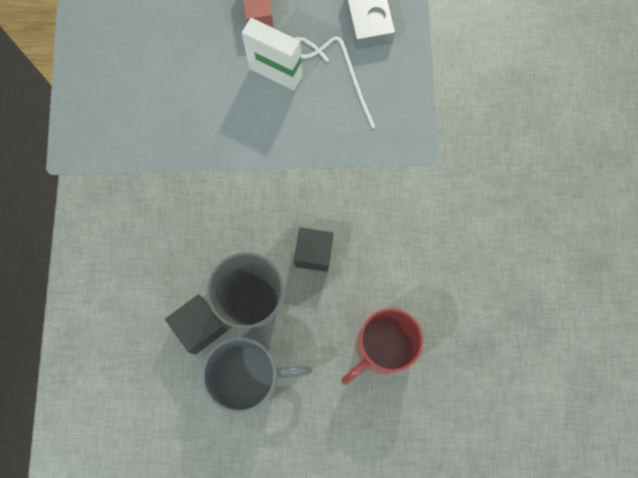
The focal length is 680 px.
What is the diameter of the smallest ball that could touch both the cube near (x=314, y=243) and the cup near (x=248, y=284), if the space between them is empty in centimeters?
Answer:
3 cm.
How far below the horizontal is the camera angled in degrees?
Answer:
77 degrees.
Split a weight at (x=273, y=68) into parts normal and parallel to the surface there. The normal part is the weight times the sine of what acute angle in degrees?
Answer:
0 degrees.
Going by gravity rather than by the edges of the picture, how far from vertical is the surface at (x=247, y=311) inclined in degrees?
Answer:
90 degrees.
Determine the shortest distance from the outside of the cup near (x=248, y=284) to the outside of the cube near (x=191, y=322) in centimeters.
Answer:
1 cm.
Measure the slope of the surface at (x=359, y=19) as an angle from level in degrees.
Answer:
1 degree.
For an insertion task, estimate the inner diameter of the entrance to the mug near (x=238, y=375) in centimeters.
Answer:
8 cm.
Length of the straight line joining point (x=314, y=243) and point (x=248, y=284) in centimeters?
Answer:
10 cm.
